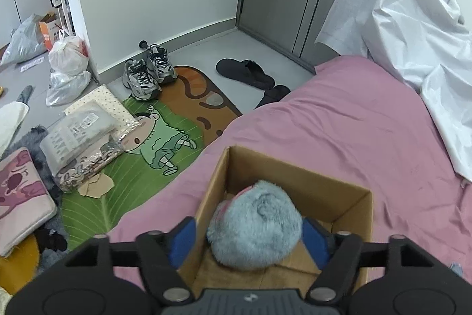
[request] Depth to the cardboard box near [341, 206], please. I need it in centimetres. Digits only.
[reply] 26.0
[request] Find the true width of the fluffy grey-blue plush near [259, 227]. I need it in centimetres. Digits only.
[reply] 9.2
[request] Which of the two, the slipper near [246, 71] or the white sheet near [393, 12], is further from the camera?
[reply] slipper
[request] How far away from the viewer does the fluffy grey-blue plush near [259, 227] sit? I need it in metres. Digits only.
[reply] 0.212
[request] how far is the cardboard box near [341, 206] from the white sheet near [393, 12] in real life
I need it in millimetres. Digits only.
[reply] 539
